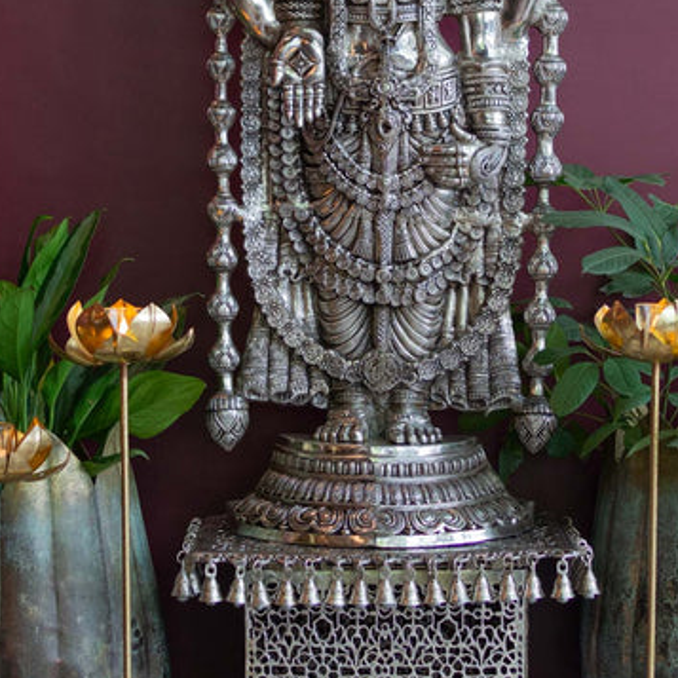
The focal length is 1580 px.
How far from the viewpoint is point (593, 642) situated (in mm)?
2504

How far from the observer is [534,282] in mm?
2651

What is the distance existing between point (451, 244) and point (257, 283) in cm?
32

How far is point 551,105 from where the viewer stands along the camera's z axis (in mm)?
2497

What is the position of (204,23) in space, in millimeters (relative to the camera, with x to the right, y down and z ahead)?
(-235, -551, 2748)

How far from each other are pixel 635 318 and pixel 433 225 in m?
0.59

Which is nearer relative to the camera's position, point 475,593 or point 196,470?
point 475,593

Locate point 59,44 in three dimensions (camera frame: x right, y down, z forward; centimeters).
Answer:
(-49, -51, 275)

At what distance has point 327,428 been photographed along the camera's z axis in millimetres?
2530

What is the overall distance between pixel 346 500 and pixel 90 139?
82cm

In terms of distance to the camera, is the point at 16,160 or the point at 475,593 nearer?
the point at 475,593

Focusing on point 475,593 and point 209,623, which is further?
point 209,623

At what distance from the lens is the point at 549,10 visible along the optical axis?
2497 millimetres

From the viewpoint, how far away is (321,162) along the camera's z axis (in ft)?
8.30

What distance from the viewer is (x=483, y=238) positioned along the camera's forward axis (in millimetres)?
2536

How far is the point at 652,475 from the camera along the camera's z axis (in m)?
2.07

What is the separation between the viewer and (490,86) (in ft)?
8.10

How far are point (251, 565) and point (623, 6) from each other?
1.18 m

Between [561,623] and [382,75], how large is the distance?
1013 millimetres

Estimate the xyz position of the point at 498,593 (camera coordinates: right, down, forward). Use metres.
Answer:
(0.24, 0.38, 2.36)

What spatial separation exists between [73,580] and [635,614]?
0.85 metres
